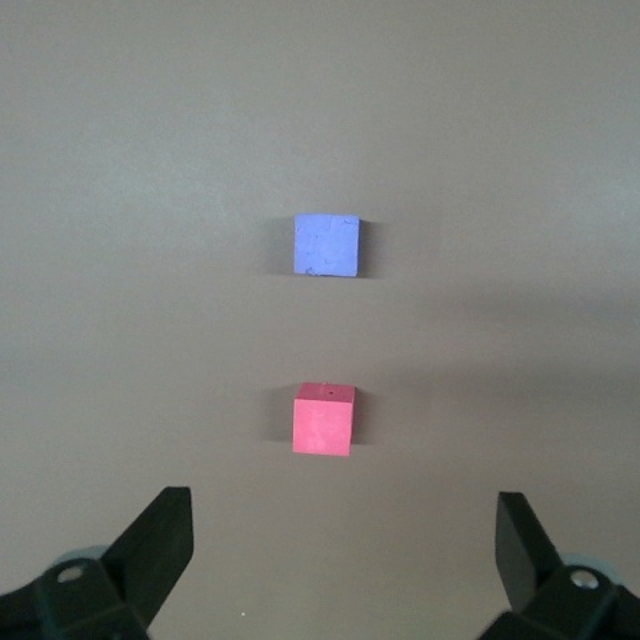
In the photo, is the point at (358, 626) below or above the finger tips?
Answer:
Below
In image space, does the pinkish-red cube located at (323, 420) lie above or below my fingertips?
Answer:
Above
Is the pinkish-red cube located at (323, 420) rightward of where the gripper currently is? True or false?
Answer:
False
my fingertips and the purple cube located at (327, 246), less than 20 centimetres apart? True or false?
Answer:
False
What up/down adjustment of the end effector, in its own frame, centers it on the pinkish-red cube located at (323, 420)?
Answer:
6.8 centimetres down
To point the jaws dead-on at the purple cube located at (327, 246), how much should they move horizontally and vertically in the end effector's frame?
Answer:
4.0 centimetres left, 11.0 centimetres up
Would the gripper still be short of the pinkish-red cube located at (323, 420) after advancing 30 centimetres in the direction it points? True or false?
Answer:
True
